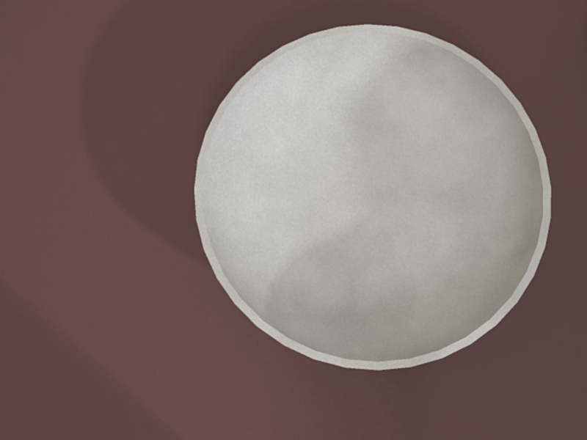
Query: How long would a straight line from pixel (x=366, y=362) to the bowl at (x=373, y=197) be?
1) 11.9 centimeters
2) 7.7 centimeters
Result: 2) 7.7 centimeters
Query: camera to the bowl at (x=373, y=197) distance pls
1) 31.7 centimeters
2) 59.6 centimeters
Result: 1) 31.7 centimeters
Query: Check whether the distance from the camera to pixel (x=484, y=142) exceeds 15 centimeters.
1) Yes
2) No
Result: 1) Yes
Query: What's the range from the camera to pixel (x=398, y=335)?
1) 29.2 centimeters
2) 51.8 centimeters
Result: 1) 29.2 centimeters
Query: Quick one: depth of pixel (x=125, y=422)?
1) 49.3 centimeters
2) 30.1 centimeters
Result: 2) 30.1 centimeters
Query: How far are pixel (x=484, y=142) and pixel (x=125, y=422) from each other?
1) 29.6 centimeters
2) 18.8 centimeters
Result: 2) 18.8 centimeters
Query: I'd like the distance from the camera to pixel (x=263, y=251).
1) 20.1 centimeters
2) 30.6 centimeters
Result: 2) 30.6 centimeters
Query: depth from camera for pixel (x=67, y=113)
1) 32.9 centimeters
2) 17.2 centimeters
Result: 1) 32.9 centimeters
